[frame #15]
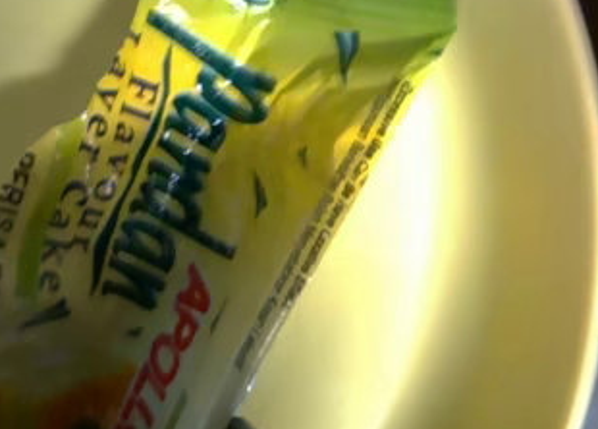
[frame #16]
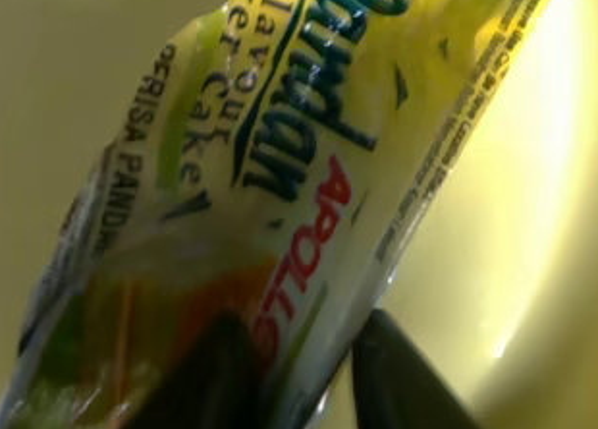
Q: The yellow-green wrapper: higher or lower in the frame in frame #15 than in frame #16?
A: Lower.
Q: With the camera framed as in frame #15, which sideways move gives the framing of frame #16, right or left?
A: Left.
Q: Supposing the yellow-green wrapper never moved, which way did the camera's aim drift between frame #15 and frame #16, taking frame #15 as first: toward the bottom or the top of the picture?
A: The bottom.
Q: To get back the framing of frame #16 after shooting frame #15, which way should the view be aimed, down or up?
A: Down.
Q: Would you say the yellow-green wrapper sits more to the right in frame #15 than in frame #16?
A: No.
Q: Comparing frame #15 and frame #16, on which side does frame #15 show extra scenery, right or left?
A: Right.
